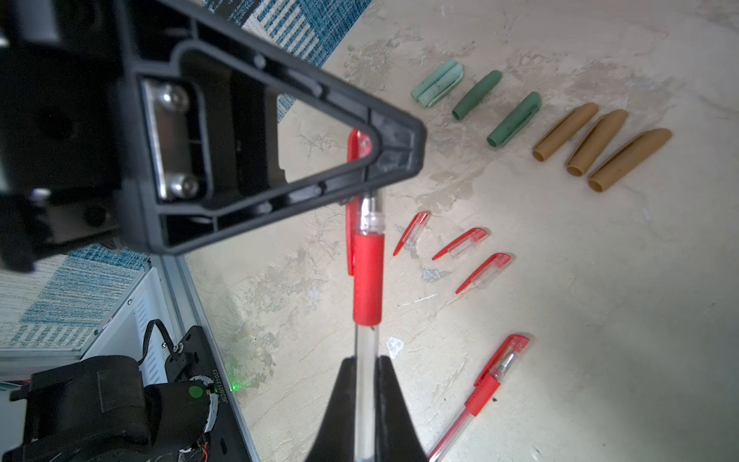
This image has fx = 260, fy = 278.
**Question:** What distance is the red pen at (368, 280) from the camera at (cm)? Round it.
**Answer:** About 8cm.

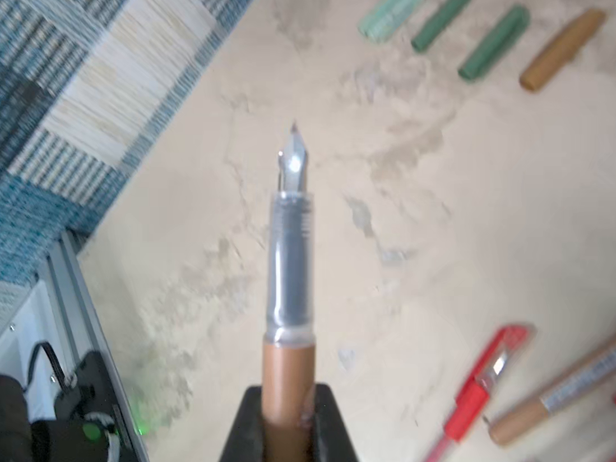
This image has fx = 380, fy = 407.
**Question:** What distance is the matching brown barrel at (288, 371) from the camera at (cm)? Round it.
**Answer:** About 8cm.

